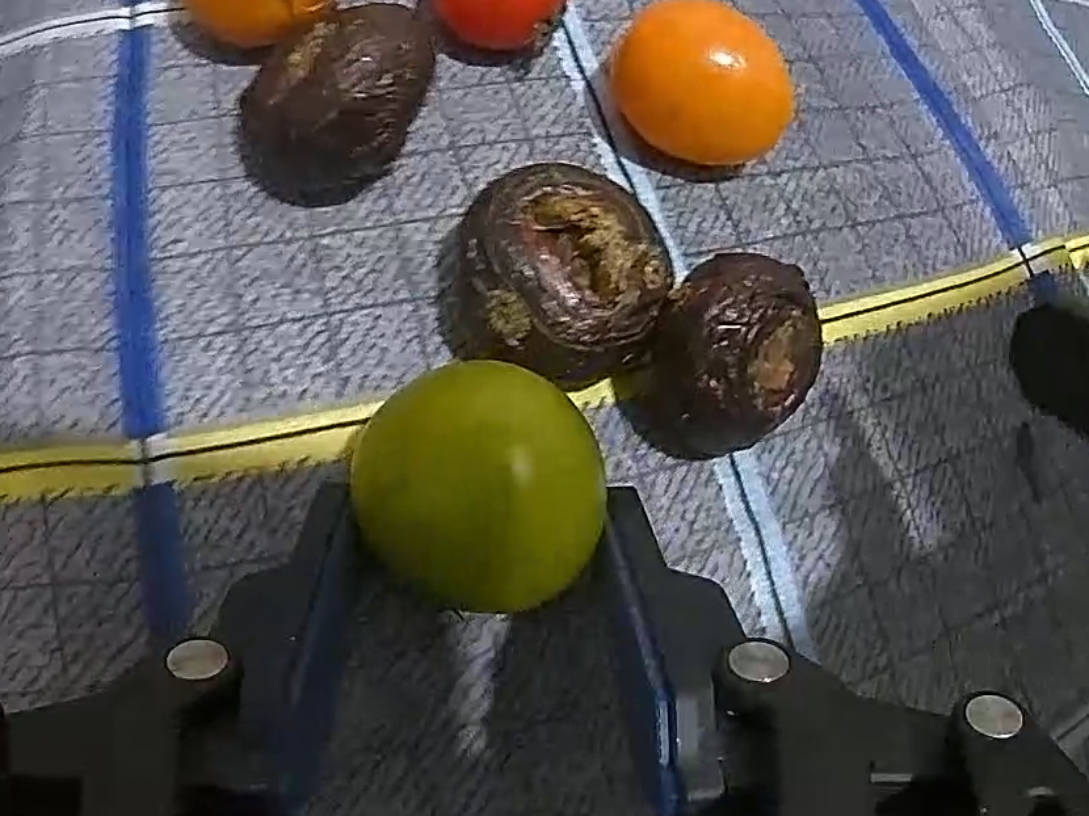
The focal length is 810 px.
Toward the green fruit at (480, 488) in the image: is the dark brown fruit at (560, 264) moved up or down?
down
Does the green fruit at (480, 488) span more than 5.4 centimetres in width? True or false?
false
